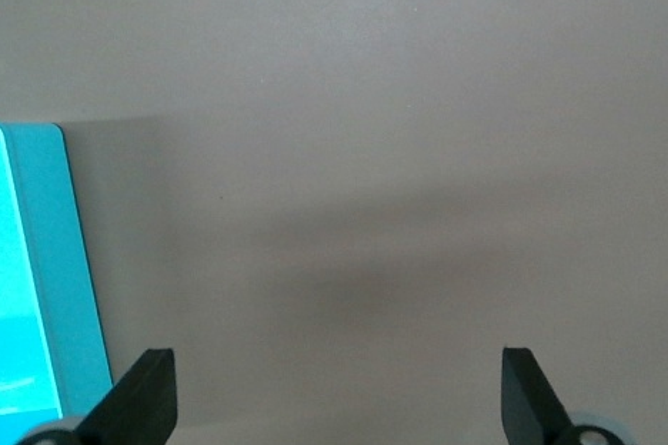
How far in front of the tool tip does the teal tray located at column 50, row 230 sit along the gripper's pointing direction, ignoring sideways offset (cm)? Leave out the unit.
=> 33.4
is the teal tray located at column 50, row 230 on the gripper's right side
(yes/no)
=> No
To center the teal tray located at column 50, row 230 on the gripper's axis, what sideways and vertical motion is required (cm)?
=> 28.7 left and 4.2 down
